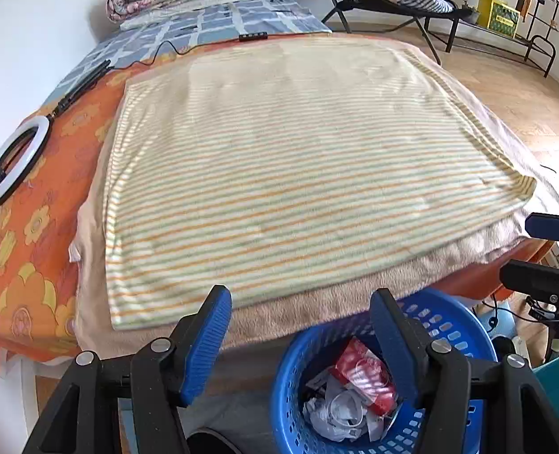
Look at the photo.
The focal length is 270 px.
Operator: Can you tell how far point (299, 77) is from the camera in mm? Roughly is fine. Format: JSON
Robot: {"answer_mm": 381}
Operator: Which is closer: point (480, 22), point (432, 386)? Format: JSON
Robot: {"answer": "point (432, 386)"}
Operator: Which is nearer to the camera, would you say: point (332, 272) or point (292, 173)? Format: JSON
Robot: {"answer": "point (332, 272)"}
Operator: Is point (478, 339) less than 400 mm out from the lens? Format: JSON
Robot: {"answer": true}
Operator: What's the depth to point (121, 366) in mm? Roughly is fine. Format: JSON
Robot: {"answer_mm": 70}
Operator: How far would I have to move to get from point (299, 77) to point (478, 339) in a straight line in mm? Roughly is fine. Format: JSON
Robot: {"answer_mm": 435}
